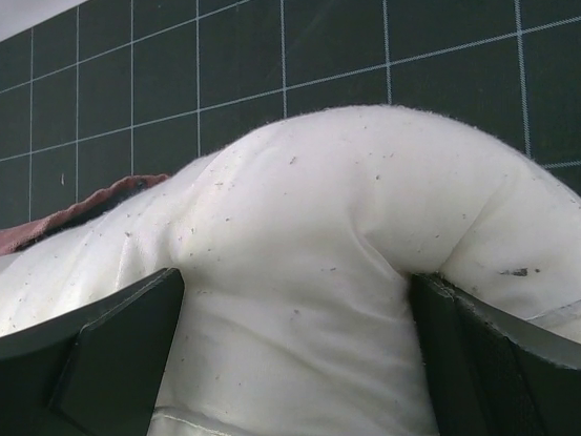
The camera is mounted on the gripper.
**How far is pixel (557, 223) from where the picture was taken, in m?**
0.116 metres.

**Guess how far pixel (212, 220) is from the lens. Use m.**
0.135 metres.

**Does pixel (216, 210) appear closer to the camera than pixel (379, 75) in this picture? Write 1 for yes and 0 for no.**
1

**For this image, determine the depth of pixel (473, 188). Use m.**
0.120 metres.

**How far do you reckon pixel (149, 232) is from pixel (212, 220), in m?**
0.033 metres.

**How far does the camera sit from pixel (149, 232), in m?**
0.154 metres.

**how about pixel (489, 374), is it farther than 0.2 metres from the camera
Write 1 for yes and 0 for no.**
0

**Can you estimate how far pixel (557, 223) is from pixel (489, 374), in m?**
0.055 metres.

